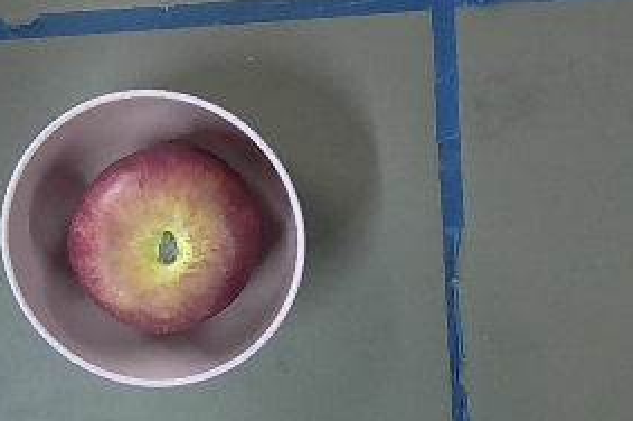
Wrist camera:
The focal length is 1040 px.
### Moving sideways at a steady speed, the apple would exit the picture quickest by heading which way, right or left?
left

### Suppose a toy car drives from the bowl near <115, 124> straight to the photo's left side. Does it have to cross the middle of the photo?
no

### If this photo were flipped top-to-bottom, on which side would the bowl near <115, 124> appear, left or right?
left

